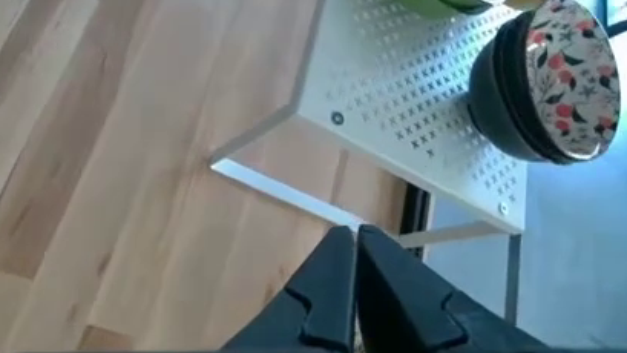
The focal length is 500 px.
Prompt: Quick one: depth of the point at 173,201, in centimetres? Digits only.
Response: 41.5

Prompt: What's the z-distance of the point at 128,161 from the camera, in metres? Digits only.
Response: 0.400

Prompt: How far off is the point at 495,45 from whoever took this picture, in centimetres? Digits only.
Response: 35.4

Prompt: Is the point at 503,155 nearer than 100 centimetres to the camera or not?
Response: Yes.

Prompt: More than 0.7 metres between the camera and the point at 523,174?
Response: No.

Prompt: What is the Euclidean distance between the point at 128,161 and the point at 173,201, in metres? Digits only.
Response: 0.049

